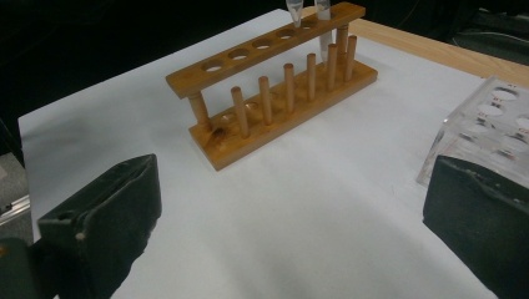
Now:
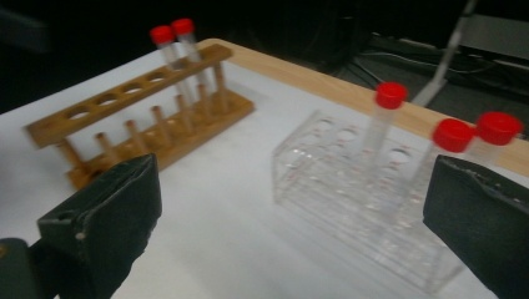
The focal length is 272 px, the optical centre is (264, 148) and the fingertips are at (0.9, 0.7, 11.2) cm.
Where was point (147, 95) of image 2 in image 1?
[275, 53]
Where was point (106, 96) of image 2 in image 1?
[238, 51]
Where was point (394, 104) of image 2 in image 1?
out of view
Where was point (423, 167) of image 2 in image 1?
out of view
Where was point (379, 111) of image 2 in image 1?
out of view
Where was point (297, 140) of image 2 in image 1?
[472, 108]
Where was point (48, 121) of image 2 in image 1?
[188, 71]
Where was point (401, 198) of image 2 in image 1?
out of view
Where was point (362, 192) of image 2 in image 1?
out of view
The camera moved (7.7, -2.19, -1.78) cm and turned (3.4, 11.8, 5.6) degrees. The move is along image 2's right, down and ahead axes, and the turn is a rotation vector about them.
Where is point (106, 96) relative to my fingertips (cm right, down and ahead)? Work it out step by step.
In image 1: (238, 51)
Lens distortion: small
Without the rotation = (238, 51) rotated by (-3.4, -11.8, -5.6) degrees = (172, 71)
Parallax in x = 172 - 106 = 66 px
Pixels from centre = 172 - 264 = -92 px
Depth = (focal length * move right - pixels from centre * move ahead) / parallax = (272 * 7.7 - (-92) * (-1.78)) / 66 = (2094.4 - 163.76) / 66 = 1930.64 / 66 = 29.3 cm
Right of the camera = (x - centre x) * depth / focal length = (106 - 264) * 29.3 / 272 = -17.0 cm
Down from the camera = (y - centre y) * depth / focal length = (96 - 148) * 29.3 / 272 = -5.6 cm
From the fingertips = (right, down, depth) - fingertips = (-17.0, -5.6, 29.3) - (0.9, 0.7, 11.2) = (-17.9, -6.3, 18.1) cm
Between the fingers? no
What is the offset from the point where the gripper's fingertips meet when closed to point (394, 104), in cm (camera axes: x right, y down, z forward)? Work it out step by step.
In image 1: out of view, so can't triangulate
Depth by eye ≈ 19.6 cm
Right of the camera ≈ 9.5 cm
Down from the camera ≈ -3.3 cm
From the fingertips = (right, down, depth) - fingertips = (9.5, -3.3, 19.6) - (0.9, 0.7, 11.2) = (8.6, -4.0, 8.4) cm
Between the fingers? no
